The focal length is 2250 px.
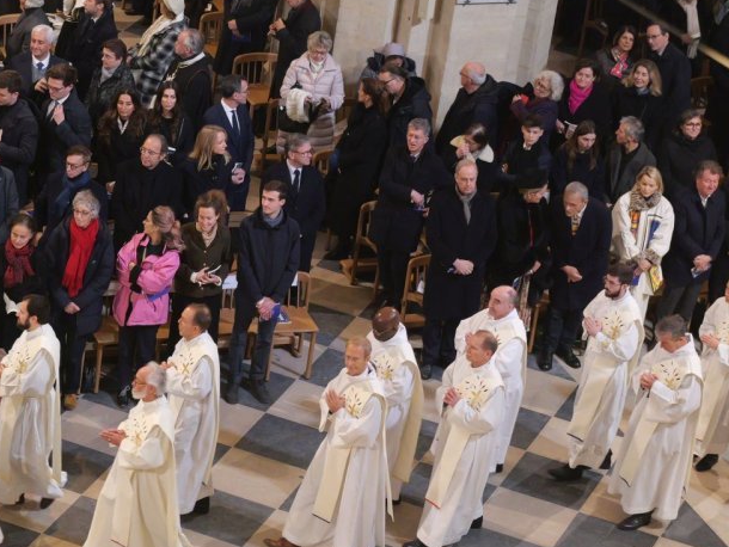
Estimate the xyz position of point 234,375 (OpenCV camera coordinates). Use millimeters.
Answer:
(-860, 678, 14931)

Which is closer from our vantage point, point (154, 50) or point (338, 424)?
point (338, 424)

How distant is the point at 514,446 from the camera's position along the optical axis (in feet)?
49.0

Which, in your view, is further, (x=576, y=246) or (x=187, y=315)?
(x=576, y=246)

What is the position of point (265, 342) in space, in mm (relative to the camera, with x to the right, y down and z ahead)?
(-652, 454, 14878)

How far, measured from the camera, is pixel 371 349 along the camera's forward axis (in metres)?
13.3

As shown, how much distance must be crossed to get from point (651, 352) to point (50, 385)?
11.9 feet

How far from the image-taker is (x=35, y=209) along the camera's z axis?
15.4 metres

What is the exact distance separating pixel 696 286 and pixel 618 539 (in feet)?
8.05

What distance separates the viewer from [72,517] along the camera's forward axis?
13479mm

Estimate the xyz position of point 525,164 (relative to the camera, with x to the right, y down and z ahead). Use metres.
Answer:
(1.11, -0.76, 15.59)

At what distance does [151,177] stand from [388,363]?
8.16 ft

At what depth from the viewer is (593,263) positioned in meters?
15.4

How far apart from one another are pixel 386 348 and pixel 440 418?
105 centimetres

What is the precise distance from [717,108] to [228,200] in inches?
171

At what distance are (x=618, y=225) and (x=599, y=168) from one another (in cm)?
51

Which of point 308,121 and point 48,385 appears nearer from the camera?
point 48,385

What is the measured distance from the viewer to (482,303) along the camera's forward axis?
15.8 metres

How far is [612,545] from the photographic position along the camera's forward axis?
14039 mm

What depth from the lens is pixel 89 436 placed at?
14.3 meters

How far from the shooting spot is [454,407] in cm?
1330
